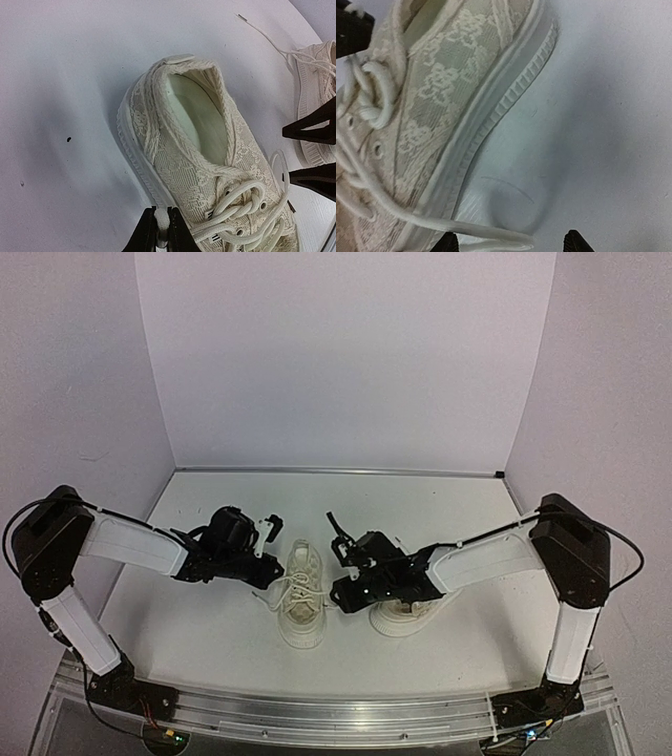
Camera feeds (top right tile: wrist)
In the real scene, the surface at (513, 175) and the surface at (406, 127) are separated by 3 in, point to point.
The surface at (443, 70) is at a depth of 4 in.
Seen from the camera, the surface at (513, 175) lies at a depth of 5 in.
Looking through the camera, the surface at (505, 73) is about 5 in away.
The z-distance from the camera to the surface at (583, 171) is 5 in.
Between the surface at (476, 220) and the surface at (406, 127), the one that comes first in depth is the surface at (406, 127).
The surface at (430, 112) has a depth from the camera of 4 in.
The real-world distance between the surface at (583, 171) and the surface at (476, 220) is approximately 3 in.
